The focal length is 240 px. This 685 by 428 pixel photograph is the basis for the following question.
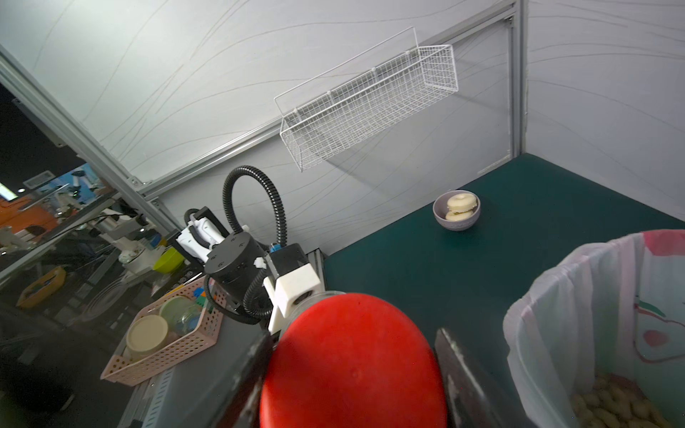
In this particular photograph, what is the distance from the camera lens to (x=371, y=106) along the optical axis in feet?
2.077

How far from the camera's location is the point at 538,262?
1.697ft

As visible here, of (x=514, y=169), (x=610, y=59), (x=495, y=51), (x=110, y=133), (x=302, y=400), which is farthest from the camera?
(x=514, y=169)

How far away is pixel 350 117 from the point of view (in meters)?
0.633

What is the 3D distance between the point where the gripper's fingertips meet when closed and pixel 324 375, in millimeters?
17

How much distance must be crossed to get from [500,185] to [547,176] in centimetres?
12.2

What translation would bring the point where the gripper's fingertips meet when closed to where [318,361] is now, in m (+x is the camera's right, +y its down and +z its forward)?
(-0.012, -0.001, -0.012)

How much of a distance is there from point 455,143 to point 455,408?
79.0 centimetres

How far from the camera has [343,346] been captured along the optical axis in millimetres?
86

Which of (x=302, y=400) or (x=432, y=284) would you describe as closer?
(x=302, y=400)

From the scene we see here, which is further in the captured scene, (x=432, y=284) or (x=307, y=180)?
(x=307, y=180)

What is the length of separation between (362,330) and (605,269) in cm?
28.0

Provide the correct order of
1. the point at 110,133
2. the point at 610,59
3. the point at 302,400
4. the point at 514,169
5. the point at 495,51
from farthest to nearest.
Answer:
the point at 514,169 > the point at 495,51 > the point at 110,133 > the point at 610,59 > the point at 302,400

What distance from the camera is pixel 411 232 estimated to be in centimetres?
72.3

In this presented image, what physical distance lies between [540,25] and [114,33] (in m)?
0.938

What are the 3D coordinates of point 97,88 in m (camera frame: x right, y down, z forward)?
(-0.524, -0.229, 0.494)

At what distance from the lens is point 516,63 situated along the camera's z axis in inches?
26.53

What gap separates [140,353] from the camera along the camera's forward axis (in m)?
0.617

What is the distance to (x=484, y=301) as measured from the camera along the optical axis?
0.500m

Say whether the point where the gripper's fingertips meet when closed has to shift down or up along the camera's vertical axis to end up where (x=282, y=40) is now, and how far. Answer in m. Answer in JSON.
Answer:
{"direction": "up", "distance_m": 0.398}

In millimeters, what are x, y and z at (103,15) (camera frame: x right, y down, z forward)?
(-462, -334, 446)

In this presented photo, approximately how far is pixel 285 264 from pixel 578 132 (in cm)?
77.8

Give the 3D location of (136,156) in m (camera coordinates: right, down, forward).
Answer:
(-0.511, -0.115, 0.569)

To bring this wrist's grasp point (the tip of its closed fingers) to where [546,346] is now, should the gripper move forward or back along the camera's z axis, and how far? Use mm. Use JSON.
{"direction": "forward", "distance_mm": 137}

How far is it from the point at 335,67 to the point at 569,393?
0.666 m

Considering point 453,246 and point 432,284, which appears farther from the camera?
point 453,246

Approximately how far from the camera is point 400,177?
773mm
